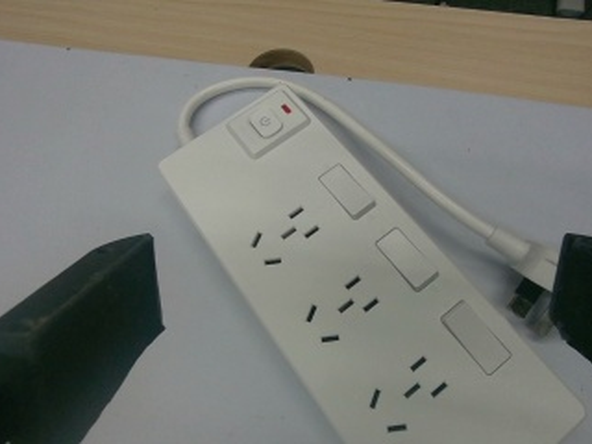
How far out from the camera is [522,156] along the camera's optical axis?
8.74 inches

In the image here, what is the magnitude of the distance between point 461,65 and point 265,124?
0.518 feet

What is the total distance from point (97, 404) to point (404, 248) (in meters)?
0.142

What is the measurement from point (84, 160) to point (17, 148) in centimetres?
4.7

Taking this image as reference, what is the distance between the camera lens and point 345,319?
176 millimetres

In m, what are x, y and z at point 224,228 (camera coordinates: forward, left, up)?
(0.198, 0.034, -0.003)

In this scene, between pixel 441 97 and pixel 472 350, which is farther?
pixel 441 97

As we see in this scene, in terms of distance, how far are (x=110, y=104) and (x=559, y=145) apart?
10.90 inches

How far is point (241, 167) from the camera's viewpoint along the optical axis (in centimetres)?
20.9

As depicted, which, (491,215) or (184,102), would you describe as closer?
(491,215)

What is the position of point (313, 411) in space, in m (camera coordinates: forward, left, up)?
(0.186, -0.008, -0.088)

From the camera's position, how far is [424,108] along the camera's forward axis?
0.786 ft

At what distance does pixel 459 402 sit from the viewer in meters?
0.159

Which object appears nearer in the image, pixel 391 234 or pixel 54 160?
pixel 391 234

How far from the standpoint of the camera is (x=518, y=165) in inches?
8.67

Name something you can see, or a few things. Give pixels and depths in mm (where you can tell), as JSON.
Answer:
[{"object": "white cord", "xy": [406, 174]}, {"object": "plug", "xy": [524, 269], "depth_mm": 172}, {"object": "strip", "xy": [359, 285], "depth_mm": 180}, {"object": "switch", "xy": [267, 123], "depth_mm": 215}]

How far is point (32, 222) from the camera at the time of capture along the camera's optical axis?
0.783ft

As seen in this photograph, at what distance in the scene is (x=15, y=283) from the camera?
0.226 metres
